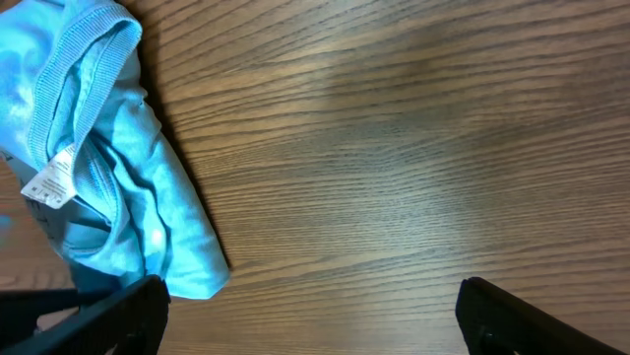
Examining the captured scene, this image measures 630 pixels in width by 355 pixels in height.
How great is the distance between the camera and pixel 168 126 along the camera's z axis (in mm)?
251

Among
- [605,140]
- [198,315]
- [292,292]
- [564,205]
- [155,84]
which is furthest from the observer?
[198,315]

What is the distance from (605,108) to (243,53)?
0.215 metres

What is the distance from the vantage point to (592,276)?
222mm

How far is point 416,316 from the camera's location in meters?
0.279

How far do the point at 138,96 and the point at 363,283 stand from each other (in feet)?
0.746

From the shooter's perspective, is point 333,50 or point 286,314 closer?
point 333,50

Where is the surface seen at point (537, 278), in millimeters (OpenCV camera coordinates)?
(167, 75, 233)

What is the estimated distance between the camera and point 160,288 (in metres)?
0.092

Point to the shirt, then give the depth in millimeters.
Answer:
(108, 169), 219 millimeters

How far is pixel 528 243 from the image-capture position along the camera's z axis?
222 mm

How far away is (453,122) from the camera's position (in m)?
0.198

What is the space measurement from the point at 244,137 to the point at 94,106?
9.6 centimetres

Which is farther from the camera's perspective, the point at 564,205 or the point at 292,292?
the point at 292,292

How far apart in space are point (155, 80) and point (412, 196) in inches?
8.14

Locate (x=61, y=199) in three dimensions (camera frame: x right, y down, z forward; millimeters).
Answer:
(-172, 16, 217)

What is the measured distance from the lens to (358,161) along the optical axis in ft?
0.739

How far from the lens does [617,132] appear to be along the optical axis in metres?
0.179
